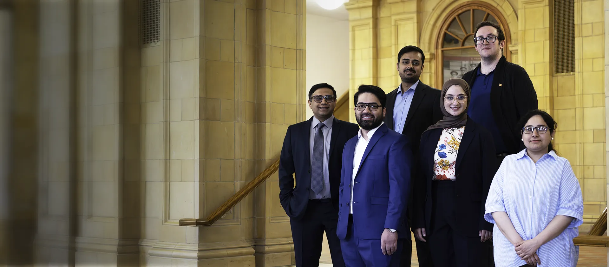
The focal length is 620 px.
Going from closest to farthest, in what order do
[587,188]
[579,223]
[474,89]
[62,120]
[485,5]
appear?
1. [579,223]
2. [474,89]
3. [62,120]
4. [587,188]
5. [485,5]

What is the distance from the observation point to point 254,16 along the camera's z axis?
21.5ft

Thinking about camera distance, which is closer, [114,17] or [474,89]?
[474,89]

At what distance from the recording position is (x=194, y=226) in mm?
5926

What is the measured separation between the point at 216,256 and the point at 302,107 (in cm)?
191

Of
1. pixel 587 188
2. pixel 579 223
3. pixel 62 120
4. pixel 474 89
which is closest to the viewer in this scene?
pixel 579 223

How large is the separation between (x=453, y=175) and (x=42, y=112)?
3.80m

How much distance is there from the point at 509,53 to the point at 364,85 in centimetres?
919

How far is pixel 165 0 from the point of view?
6207 millimetres

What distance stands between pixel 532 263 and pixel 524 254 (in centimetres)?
7

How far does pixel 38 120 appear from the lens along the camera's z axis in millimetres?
5445

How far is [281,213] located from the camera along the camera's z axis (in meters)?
6.49

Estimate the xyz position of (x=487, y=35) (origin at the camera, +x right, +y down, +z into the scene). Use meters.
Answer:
(1.09, -0.58, 3.67)

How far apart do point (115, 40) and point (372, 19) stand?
26.9 ft

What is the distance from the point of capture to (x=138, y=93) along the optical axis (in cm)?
637

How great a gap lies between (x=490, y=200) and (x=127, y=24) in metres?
4.53

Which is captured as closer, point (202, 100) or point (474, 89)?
point (474, 89)

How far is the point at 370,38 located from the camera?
537 inches

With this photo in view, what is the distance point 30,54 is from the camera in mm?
5375

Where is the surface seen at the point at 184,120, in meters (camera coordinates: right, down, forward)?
(-1.17, -0.12, 6.05)

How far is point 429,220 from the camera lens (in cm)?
349

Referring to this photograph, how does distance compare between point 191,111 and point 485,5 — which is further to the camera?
point 485,5

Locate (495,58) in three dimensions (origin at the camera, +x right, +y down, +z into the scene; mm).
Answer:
(1175, -458, 3783)
